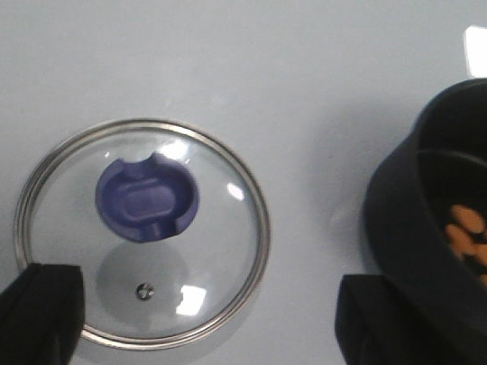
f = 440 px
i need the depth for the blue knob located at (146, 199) approx. 26.4 cm
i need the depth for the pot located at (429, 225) approx. 24.5 cm
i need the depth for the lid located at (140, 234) approx. 25.2 cm
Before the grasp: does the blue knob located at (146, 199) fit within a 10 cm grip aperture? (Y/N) Y
